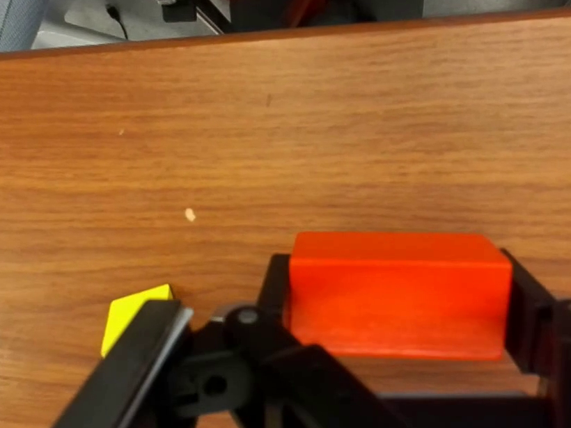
Give me the range from the camera to the point at (514, 114). A rough figure will do.
20cm

Give me the range from the camera to the point at (567, 349). A rough figure will do.
9cm

Give me the range from the camera to the point at (143, 62). A rough figure will do.
24cm

Give me the range from the camera to the point at (378, 70). A rough figure will do.
21cm

Give me the range from the camera to the point at (232, 223). A rough figure will do.
23cm

Give me the range from the camera to the point at (182, 378). A rough figure will do.
11cm

Work out how far the point at (138, 178) is from the camera's viewpoint. A rough figure will do.
24cm

